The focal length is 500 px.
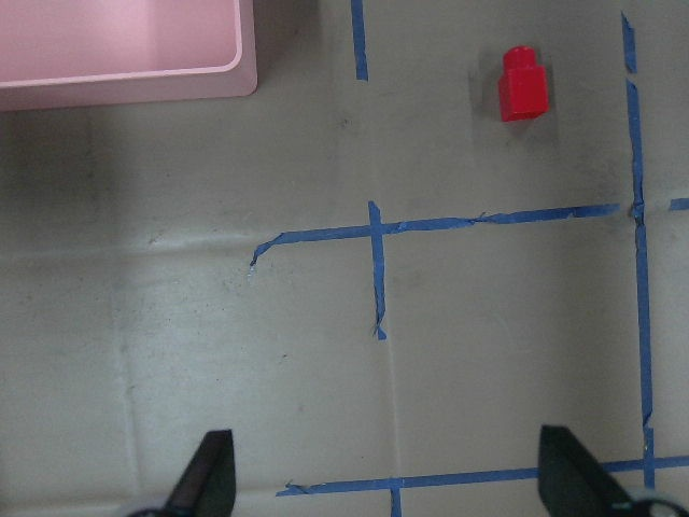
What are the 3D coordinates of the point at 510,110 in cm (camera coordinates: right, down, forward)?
(13.8, -12.5, 42.2)

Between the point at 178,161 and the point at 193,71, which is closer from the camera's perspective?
the point at 193,71

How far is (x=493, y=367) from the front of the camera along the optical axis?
1.525 ft

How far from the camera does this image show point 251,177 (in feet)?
1.50

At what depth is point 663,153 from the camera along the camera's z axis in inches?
17.66

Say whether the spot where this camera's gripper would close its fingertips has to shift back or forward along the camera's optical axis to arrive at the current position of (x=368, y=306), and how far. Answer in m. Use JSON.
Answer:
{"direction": "forward", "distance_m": 0.303}

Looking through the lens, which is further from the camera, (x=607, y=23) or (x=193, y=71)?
(x=607, y=23)

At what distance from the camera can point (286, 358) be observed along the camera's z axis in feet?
1.54

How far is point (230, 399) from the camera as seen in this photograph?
47.2 cm

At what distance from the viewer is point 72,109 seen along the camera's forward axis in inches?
17.98

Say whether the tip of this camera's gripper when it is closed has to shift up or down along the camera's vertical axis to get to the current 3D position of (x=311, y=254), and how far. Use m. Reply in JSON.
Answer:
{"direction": "up", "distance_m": 0.061}

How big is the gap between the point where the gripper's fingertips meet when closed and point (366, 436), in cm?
33.1

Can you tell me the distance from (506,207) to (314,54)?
0.22 m

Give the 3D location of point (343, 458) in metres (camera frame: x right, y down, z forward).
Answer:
(-0.003, 0.189, 0.474)

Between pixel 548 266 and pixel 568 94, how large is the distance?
15.5cm

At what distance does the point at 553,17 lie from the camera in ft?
1.45

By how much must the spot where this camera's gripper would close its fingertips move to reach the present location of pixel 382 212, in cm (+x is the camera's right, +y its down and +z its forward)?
(2.1, -10.0, 29.7)

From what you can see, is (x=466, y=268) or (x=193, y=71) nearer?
(x=193, y=71)

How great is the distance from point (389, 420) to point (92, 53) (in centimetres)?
43.3

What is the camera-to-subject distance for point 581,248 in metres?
0.46

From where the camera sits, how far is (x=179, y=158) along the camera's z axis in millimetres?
458

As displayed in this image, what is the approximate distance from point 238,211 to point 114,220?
0.379ft

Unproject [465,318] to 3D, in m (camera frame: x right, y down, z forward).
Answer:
(0.110, 0.055, 0.462)

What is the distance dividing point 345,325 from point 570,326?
0.21 meters

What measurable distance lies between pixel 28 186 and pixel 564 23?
51.0 centimetres
